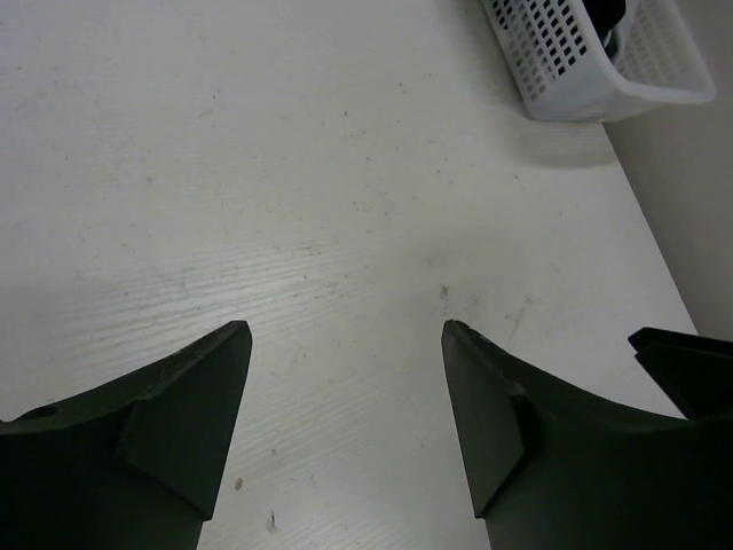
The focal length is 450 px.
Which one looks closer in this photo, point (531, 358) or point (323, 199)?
point (323, 199)

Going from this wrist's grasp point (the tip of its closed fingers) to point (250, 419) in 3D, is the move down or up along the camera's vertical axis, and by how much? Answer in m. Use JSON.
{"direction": "down", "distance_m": 0.060}

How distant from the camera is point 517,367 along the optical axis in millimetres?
99

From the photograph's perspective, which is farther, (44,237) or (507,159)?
(507,159)

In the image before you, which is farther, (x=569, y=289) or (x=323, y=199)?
(x=569, y=289)

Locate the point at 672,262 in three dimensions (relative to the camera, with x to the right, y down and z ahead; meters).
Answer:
(0.420, -0.025, 0.590)

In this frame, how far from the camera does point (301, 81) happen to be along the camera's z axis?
33.7cm

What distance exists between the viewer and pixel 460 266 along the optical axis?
1.203ft

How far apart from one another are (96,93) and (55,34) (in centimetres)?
3.9

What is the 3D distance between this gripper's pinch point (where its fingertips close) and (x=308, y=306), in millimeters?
138

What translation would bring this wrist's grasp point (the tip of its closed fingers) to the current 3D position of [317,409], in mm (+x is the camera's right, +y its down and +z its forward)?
(-19, 61, 119)

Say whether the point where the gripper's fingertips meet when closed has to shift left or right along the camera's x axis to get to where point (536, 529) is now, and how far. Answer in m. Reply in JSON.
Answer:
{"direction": "right", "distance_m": 0.036}

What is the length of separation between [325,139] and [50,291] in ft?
0.671

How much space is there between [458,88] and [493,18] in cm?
12.4

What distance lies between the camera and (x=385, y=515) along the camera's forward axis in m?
0.271

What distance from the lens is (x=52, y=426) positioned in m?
0.063

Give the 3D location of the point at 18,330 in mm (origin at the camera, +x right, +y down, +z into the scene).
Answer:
(-158, 23, 206)

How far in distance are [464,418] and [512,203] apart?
0.347m

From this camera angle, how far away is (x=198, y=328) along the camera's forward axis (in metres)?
0.247

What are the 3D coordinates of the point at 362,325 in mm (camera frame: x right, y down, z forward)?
(3, 30, 302)

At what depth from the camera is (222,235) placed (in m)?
0.270

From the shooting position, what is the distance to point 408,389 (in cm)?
30.6

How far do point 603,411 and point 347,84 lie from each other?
0.346 meters

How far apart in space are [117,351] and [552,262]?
0.378 metres

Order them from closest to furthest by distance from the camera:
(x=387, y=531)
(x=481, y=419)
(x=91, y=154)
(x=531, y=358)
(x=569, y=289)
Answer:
1. (x=481, y=419)
2. (x=91, y=154)
3. (x=387, y=531)
4. (x=531, y=358)
5. (x=569, y=289)

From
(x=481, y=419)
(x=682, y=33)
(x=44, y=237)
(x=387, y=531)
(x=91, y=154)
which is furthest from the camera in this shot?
(x=682, y=33)

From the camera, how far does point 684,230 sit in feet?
1.886
